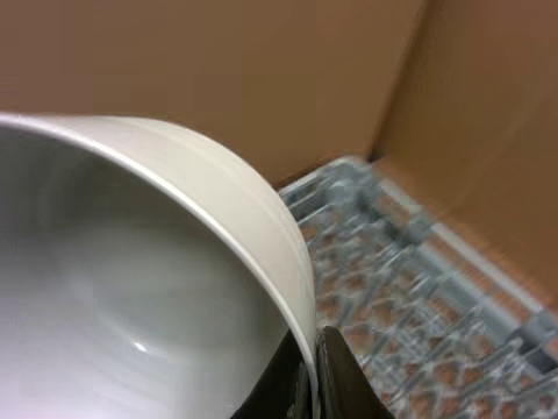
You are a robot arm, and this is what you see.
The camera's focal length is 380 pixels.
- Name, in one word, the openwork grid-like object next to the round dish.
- Rack
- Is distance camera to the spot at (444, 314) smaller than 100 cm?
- yes
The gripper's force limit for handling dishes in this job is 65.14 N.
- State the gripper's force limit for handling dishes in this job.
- The gripper's force limit is 65.14 N.
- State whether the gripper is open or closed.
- The gripper is closed on the rim of the dish.
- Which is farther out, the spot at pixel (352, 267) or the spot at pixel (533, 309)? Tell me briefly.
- The spot at pixel (352, 267), by depth.
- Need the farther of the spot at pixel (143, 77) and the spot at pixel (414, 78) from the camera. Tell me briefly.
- The spot at pixel (414, 78), I'd say.
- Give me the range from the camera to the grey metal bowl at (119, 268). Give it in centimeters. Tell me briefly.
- 14.0 cm or so.
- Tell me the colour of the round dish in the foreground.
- White or off-white
